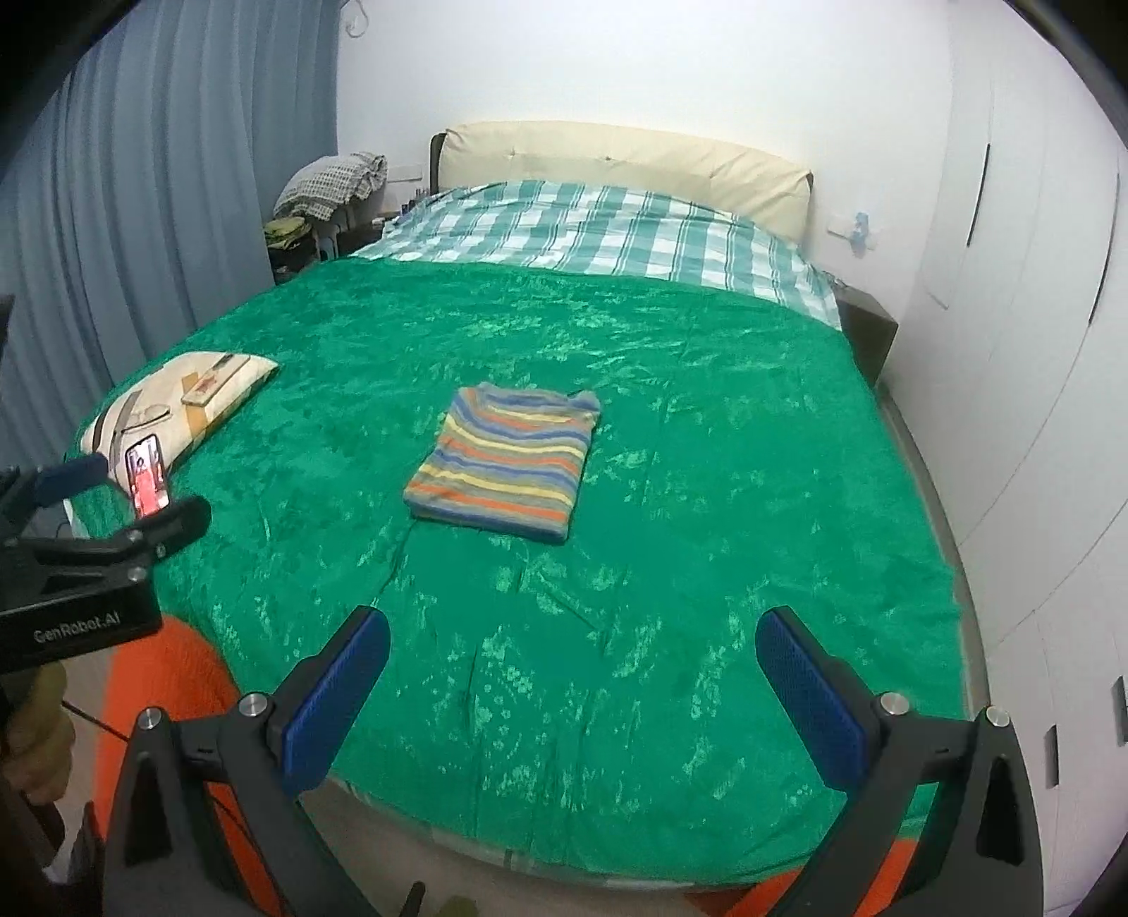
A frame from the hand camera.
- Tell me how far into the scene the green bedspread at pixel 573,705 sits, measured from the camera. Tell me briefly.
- Around 34.5 cm.
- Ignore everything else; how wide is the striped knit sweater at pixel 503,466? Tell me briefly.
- Maybe 18.7 cm.
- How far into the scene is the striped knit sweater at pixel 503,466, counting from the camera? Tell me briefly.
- It's roughly 53.4 cm from the lens.
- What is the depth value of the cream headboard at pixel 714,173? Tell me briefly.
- I'd say 132.2 cm.
